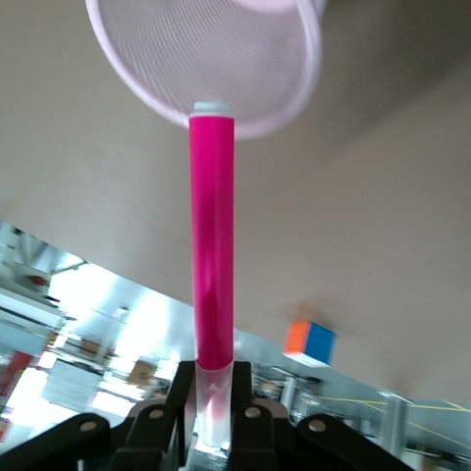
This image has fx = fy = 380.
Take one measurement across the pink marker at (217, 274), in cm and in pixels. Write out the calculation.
True span ≈ 1.4 cm
Edges: (193, 274), (233, 274)
Span in pixels = 233 − 193 = 40 px
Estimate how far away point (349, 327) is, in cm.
62.9
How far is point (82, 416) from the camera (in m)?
0.112
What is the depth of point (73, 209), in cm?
54.4
